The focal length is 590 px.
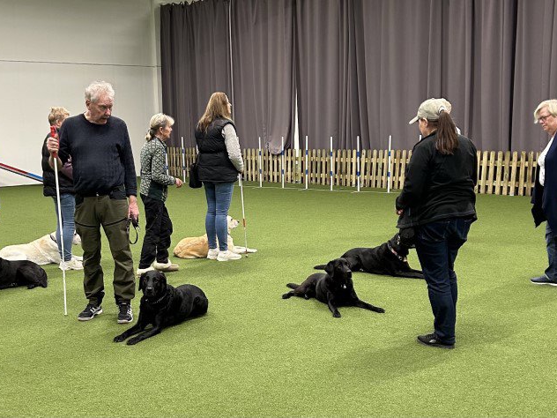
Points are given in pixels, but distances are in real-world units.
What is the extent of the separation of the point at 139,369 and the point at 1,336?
123 centimetres

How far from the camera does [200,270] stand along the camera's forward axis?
5.65 m

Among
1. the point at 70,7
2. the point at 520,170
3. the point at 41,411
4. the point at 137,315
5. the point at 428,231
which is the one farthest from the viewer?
the point at 70,7

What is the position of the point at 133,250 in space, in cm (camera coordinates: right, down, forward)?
(-165, 47, 661)

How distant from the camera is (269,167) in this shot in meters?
14.2

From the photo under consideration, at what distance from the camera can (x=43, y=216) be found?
364 inches

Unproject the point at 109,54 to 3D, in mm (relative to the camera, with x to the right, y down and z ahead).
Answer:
(-4523, -4147, 15517)

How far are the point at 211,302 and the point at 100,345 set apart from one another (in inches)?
43.1

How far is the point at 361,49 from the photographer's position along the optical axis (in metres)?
12.5

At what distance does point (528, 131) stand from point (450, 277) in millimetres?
7976

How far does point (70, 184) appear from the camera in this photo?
5.22 meters

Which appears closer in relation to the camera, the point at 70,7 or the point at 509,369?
the point at 509,369

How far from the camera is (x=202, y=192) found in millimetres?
12027

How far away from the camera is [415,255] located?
608 cm

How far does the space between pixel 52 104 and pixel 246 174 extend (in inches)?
205

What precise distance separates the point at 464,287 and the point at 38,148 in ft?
40.4

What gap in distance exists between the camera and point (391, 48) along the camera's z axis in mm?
11917

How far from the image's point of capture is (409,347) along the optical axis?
3653 mm

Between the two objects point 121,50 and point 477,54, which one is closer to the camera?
point 477,54

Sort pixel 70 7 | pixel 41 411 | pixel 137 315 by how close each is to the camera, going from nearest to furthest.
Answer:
1. pixel 41 411
2. pixel 137 315
3. pixel 70 7

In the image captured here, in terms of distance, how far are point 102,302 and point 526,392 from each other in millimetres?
3082

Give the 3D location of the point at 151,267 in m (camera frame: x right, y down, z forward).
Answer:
(-1.23, 0.56, 5.59)

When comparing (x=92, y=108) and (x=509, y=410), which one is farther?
(x=92, y=108)
